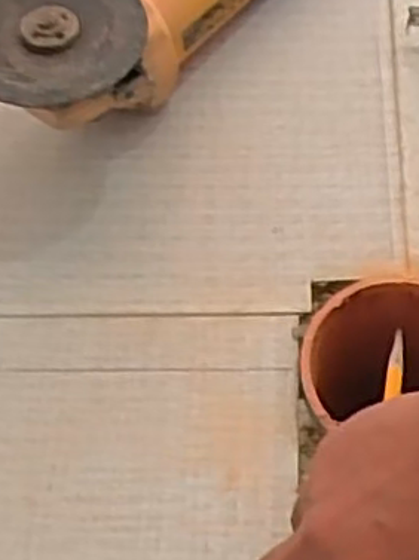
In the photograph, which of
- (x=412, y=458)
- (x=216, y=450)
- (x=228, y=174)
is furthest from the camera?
(x=228, y=174)

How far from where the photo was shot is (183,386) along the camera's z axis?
511 mm

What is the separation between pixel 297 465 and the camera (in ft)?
1.593

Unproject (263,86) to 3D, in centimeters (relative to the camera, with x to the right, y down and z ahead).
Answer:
(3.5, -12.6, 58.9)

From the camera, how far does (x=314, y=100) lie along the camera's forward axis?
0.584m

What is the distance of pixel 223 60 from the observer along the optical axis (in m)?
0.601

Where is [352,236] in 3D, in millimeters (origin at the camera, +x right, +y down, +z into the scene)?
(86, -26, 540)

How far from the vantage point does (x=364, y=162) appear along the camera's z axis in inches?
21.96

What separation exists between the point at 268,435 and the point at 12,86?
229mm

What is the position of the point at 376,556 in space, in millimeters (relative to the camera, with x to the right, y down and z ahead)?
(66, 109, 363)

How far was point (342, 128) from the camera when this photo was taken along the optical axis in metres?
0.571

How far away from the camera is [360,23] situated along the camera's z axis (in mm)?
607

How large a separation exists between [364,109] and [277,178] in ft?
0.250

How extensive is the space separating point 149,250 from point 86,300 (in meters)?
0.046

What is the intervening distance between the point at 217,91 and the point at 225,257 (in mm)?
121

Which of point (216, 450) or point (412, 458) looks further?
point (216, 450)

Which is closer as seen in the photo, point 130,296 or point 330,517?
point 330,517

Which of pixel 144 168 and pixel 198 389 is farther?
pixel 144 168

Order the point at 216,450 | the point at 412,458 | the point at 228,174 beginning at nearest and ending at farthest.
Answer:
1. the point at 412,458
2. the point at 216,450
3. the point at 228,174

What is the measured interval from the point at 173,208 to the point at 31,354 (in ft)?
0.386

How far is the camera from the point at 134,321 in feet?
1.739

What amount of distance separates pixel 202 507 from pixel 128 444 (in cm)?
5.3

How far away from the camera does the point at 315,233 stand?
54.3cm
